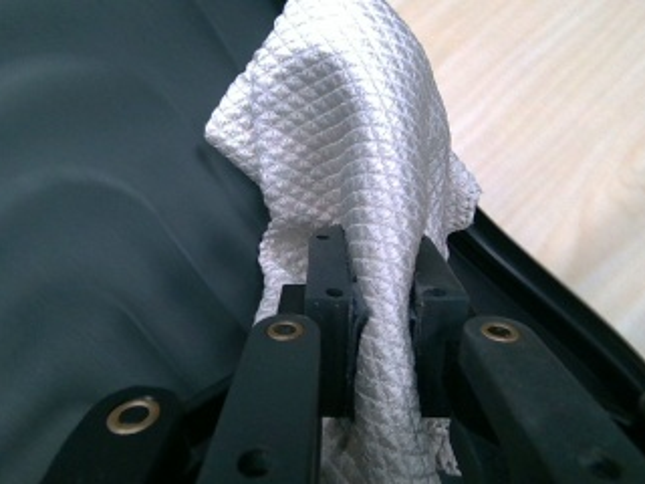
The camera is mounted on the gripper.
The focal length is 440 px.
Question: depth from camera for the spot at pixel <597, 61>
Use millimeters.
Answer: approx. 312 millimeters

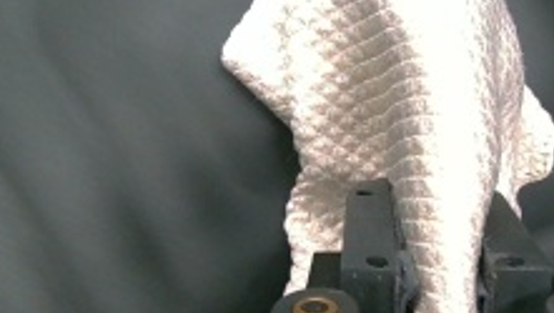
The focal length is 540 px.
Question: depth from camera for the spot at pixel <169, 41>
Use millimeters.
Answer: approx. 170 millimeters

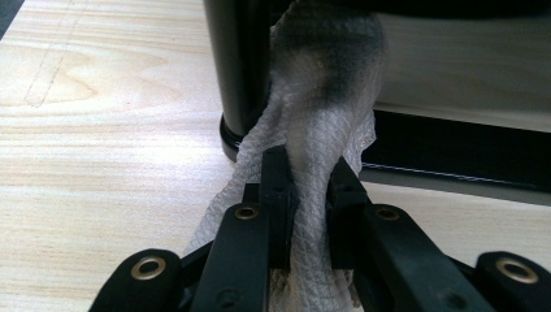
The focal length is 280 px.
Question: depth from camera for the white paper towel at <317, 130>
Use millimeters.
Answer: approx. 87 millimeters

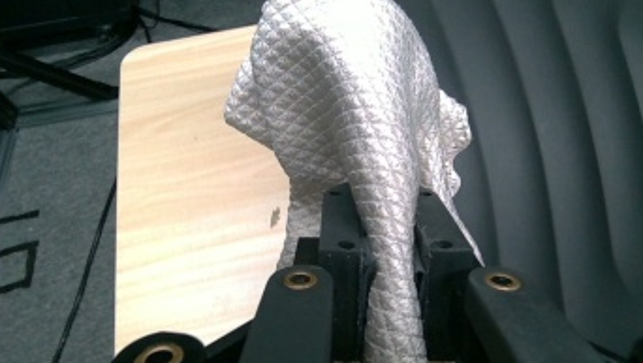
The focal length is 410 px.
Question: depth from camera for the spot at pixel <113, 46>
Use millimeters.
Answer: approx. 1376 millimeters

